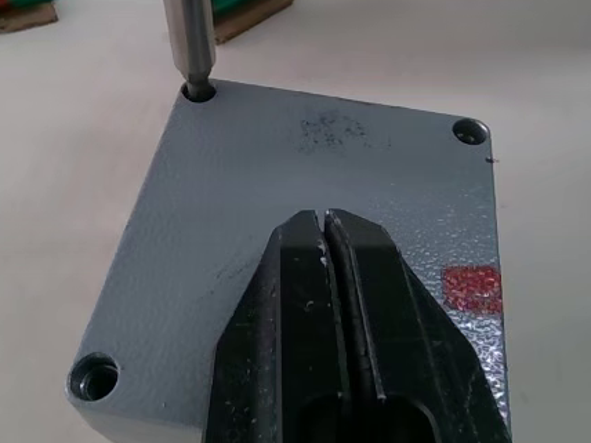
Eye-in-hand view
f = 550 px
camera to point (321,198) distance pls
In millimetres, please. 109mm
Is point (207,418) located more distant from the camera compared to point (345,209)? No
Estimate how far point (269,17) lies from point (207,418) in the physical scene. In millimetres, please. 188mm
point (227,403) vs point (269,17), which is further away Point (269,17)
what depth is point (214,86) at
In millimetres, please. 123mm
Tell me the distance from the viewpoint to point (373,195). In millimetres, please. 110mm
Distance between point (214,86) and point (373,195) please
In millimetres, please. 45mm
